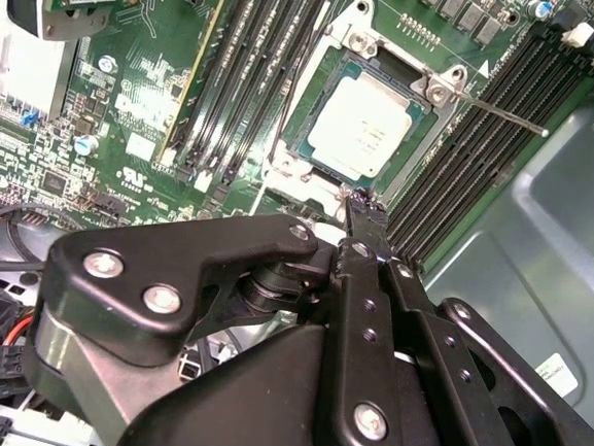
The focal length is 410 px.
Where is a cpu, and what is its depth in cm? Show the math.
Position in the image: (360, 128)
Edges: (333, 169), (386, 87)
Apparent size = √((386 - 333)² + (169 - 87)²) = 98 px
Actual size ≈ 4.9 cm
Depth = focal length × actual size / apparent size = 410 × 4.9 / 98 = 20.5 cm
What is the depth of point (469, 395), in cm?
8.0
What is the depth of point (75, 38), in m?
0.15
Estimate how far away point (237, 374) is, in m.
0.07
